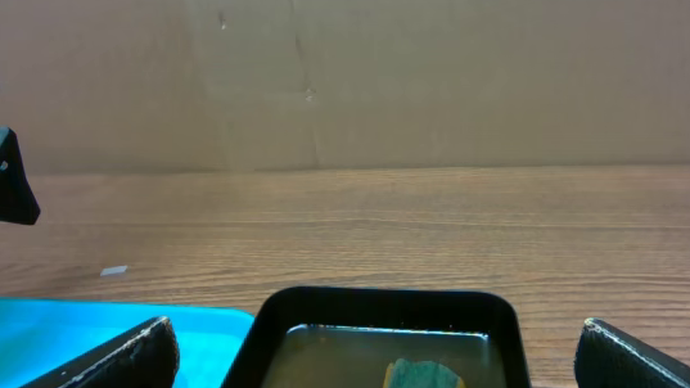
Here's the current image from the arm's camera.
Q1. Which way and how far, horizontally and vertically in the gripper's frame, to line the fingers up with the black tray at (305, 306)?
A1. Left by 0.057 m; down by 0.157 m.

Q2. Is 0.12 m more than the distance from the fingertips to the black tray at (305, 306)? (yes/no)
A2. No.

